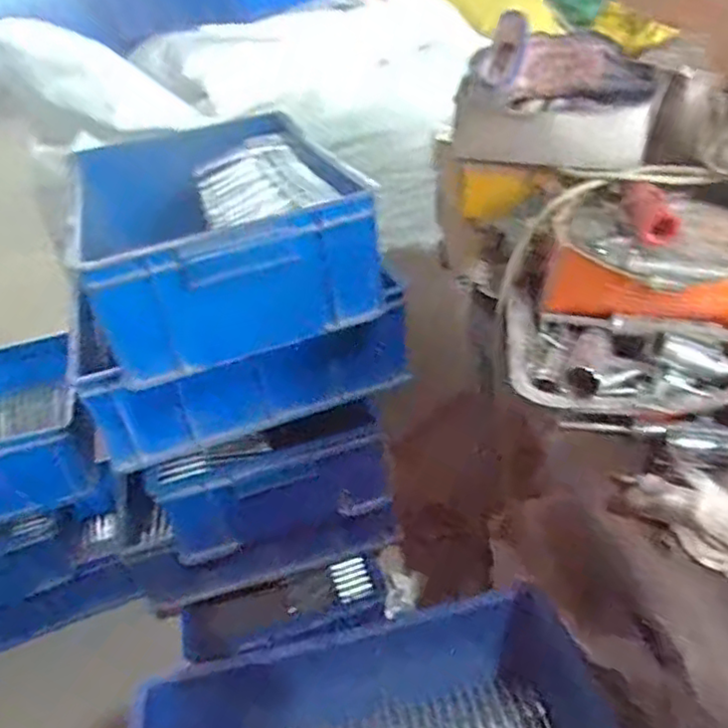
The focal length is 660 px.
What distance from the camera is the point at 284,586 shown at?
103.3 centimetres

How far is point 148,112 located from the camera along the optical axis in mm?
1437

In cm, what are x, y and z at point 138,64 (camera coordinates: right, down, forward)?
(-39.9, -53.0, 117.3)

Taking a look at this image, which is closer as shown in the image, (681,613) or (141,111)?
(681,613)

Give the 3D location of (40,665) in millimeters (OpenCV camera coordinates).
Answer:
(-632, 590, 1295)

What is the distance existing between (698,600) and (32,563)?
3.152ft

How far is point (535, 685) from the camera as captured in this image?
0.666 m

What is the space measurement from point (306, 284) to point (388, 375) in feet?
0.725

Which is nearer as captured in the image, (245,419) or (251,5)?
(245,419)

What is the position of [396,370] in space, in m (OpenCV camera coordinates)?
(0.042, 0.008, 0.861)

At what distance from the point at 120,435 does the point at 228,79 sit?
2.235ft

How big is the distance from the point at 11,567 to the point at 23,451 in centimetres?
21.6

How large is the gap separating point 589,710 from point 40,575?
831 millimetres

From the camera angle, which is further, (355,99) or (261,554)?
(355,99)

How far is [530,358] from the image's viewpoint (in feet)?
1.875

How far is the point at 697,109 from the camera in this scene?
0.615m

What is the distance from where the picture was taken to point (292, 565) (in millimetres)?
1006

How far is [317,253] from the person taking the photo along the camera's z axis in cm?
66.8

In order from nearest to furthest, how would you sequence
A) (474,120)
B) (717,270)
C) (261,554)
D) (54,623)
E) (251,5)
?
(717,270) → (474,120) → (261,554) → (54,623) → (251,5)

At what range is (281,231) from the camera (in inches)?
25.25

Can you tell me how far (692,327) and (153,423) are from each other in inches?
22.53

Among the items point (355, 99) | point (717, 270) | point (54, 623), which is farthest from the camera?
point (355, 99)

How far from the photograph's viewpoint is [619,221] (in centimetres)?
60.2
